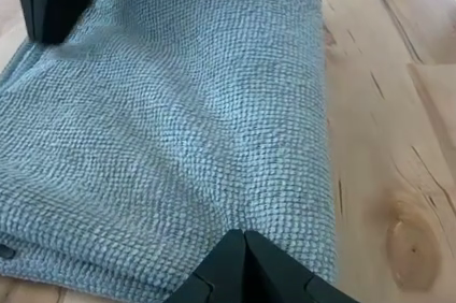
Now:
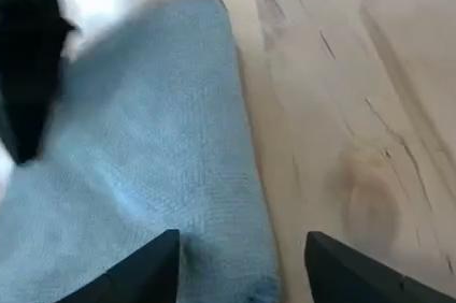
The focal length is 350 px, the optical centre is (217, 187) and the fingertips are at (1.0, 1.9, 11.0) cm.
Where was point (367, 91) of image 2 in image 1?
[413, 138]
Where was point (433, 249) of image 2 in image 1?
out of view
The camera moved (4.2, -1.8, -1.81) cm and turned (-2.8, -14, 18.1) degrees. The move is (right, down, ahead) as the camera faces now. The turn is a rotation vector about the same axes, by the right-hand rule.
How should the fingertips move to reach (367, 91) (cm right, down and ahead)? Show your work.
Match in image 1: (413, 138)
Lens distortion: small
With the camera's turn undone = (413, 138) rotated by (2.8, 14, -18.1) degrees = (513, 24)
Disparity in x = 513 - 367 = 146 px
Pixels from centre = 513 - 217 = 296 px
Depth = (focal length · move right - pixels from centre · move ahead) / disparity = (350 · 4.2 - 296 · (-1.81)) / 146 = (1470 - (-535.76)) / 146 = 2005.76 / 146 = 13.7 cm
Right of the camera = (x - centre x) · depth / focal length = (367 - 217) · 13.7 / 350 = 5.9 cm
Down from the camera = (y - centre y) · depth / focal length = (91 - 187) · 13.7 / 350 = -3.8 cm
Offset = (right, down, depth) - fingertips = (5.9, -3.8, 13.7) - (1.0, 1.9, 11.0) = (4.9, -5.7, 2.7) cm
Would the fingertips close on that exact spot? no
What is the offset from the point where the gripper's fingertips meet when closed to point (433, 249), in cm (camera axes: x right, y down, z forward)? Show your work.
Match in image 1: out of view, so can't triangulate
Depth by eye ≈ 9.9 cm
Right of the camera = (x - centre x) · depth / focal length = (433 - 217) · 9.9 / 350 = 6.1 cm
Down from the camera = (y - centre y) · depth / focal length = (249 - 187) · 9.9 / 350 = 1.8 cm
Offset = (right, down, depth) - fingertips = (6.1, 1.8, 9.9) - (1.0, 1.9, 11.0) = (5.1, -0.1, -1.1) cm
Would the fingertips close on that exact spot? no
